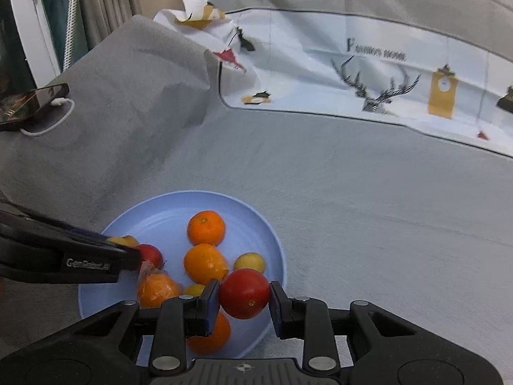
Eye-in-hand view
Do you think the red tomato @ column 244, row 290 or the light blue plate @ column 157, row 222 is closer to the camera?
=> The red tomato.
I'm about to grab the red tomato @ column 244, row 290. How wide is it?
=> 2.7 centimeters.
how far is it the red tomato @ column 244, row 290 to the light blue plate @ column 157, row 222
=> 18.7 centimeters.
